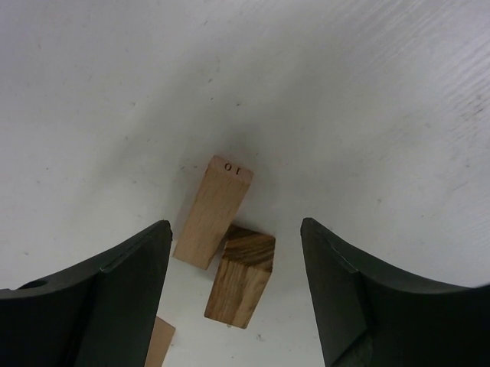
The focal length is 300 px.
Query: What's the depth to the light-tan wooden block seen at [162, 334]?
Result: Around 25.1 centimeters.
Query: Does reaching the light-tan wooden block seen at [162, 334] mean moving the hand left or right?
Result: Left.
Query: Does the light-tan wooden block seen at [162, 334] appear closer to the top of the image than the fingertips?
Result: No.
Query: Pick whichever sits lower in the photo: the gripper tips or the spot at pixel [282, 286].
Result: The spot at pixel [282, 286].
